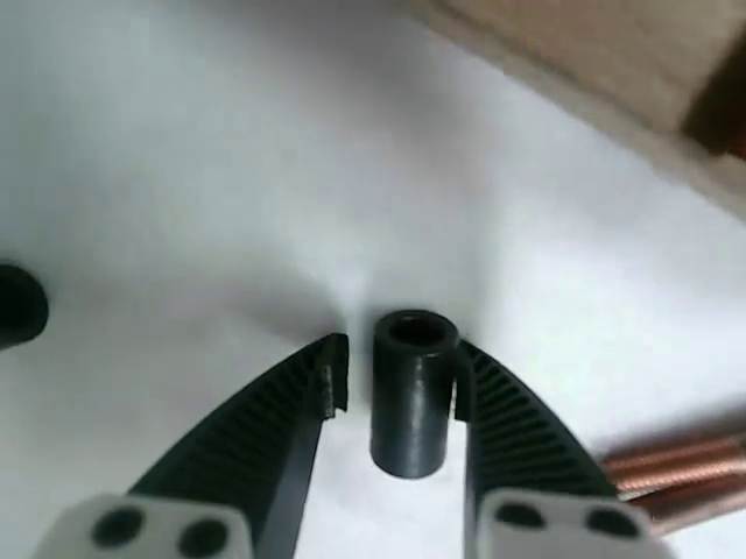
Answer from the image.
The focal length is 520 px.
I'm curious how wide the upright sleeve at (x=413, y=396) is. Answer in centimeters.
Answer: 2.1 cm
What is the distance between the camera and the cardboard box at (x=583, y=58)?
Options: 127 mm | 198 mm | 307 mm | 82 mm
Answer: 82 mm
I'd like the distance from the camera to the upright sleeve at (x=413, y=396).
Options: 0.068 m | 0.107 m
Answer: 0.107 m
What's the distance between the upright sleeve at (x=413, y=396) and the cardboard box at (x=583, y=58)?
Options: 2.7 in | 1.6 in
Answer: 2.7 in
